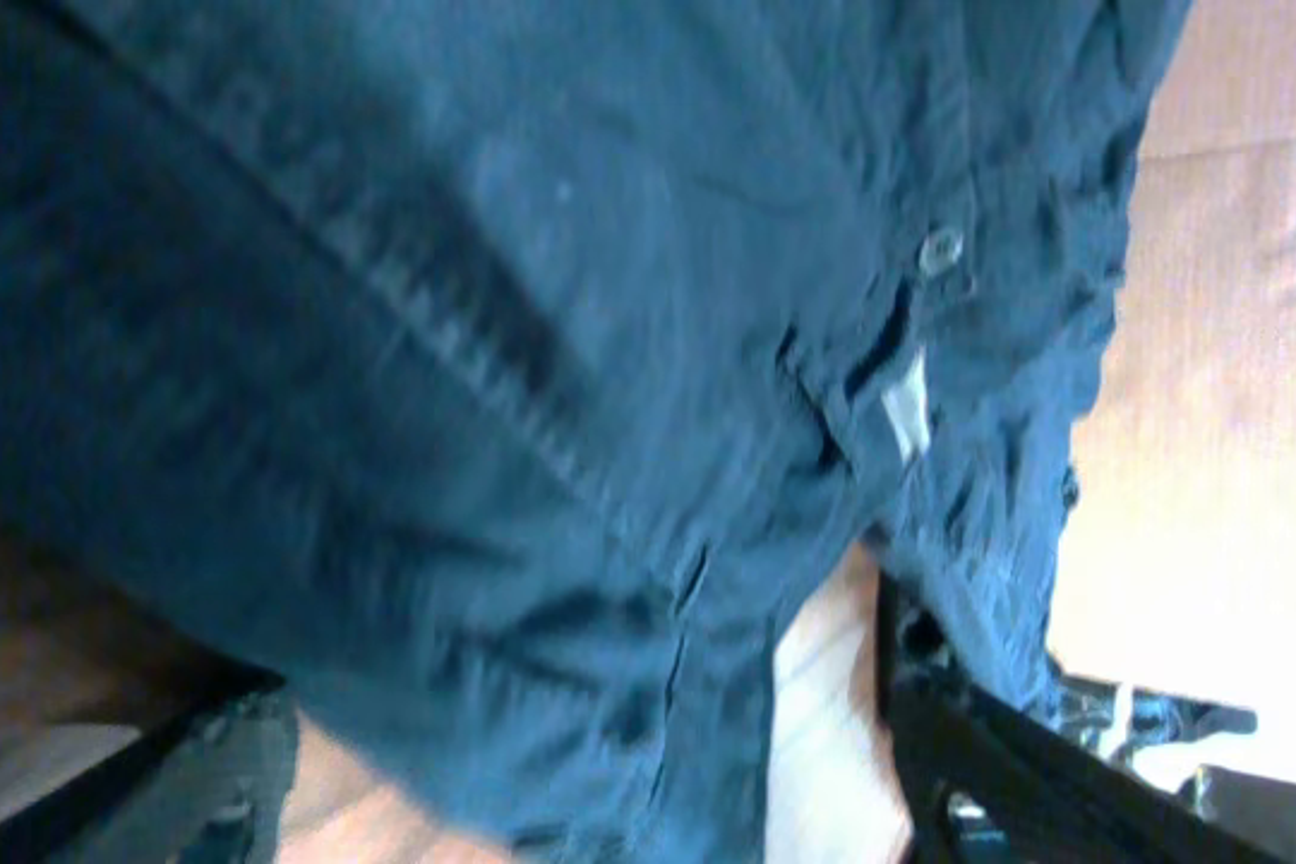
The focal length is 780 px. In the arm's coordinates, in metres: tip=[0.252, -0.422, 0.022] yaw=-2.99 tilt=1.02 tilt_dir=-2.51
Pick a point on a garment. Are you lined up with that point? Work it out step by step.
Garment: pixel (399, 310)
Spot straight below the gripper: (444, 668)
Offset right in the image ≈ -0.007 m
Offset up in the image ≈ 0.050 m
Image right, in the arm's axes = (cos(yaw), sin(yaw)) = (cos(-2.99), sin(-2.99)) = (-0.989, -0.151)
Image up, in the arm's axes = (-sin(yaw), cos(yaw)) = (0.151, -0.989)
Move = offset right × image right + offset up × image up = -0.007 × (-0.989, -0.151) + 0.050 × (0.151, -0.989) = (0.014, -0.048) m
Goal = tip + move = (0.252, -0.422) + (0.014, -0.048) = (0.266, -0.470) m
Distance to move = √(0.014² + (-0.048)²) = 0.050 m
Lined up (within 0.02 m)? 0.050 ≥ 0.02, so no
